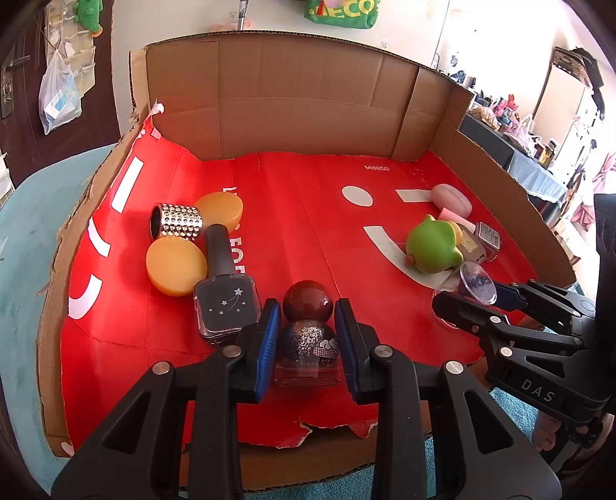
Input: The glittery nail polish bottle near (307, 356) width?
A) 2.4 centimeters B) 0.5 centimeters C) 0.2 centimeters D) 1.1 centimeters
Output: A)
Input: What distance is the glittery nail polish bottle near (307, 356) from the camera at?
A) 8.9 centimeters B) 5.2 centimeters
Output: A)
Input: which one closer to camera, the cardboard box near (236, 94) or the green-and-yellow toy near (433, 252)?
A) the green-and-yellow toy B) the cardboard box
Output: A)
